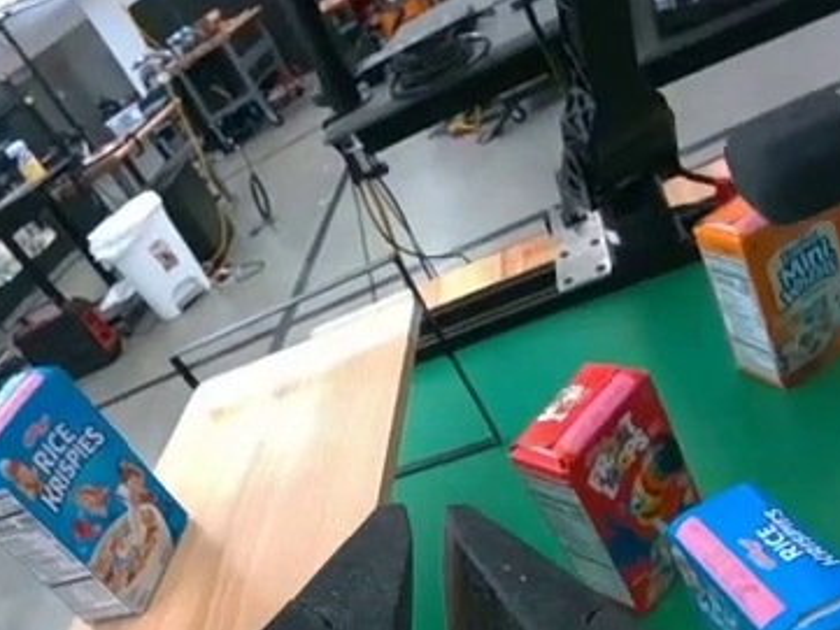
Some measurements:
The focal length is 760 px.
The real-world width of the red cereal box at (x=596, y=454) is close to 8.1 cm.
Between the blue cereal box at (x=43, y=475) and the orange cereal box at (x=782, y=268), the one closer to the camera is the blue cereal box.
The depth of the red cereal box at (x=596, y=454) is 37.2 cm.
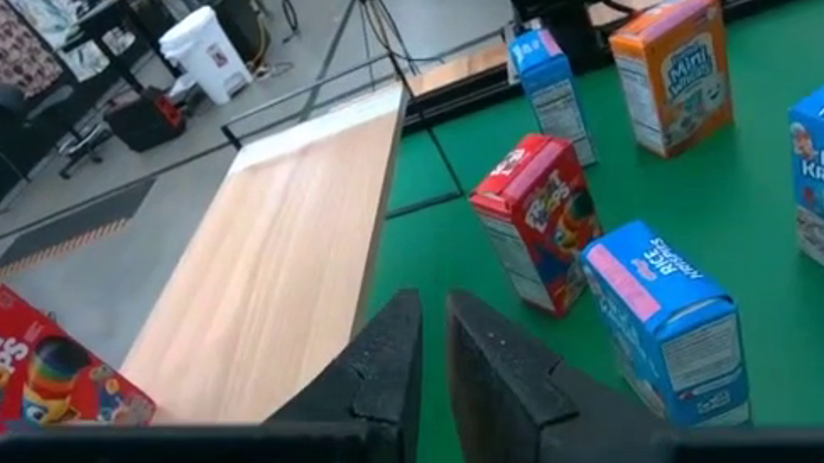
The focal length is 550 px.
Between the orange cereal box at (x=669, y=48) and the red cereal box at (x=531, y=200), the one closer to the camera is the red cereal box.
